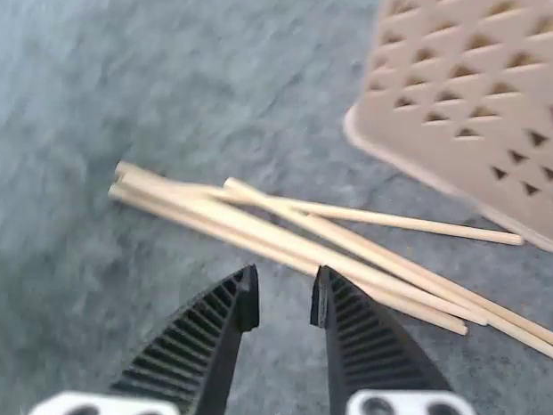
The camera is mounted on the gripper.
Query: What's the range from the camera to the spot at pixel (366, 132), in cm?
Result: From the lens, the spot at pixel (366, 132) is about 23.8 cm away.
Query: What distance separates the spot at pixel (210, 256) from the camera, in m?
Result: From the lens, the spot at pixel (210, 256) is about 0.210 m away.
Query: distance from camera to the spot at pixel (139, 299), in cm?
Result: Looking through the camera, the spot at pixel (139, 299) is about 20.0 cm away.
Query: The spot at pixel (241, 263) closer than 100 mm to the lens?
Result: No.
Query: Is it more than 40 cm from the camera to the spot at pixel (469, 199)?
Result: No.
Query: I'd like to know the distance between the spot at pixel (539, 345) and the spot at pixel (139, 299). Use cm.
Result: The 3D distance between the spot at pixel (539, 345) and the spot at pixel (139, 299) comes to 19.5 cm.
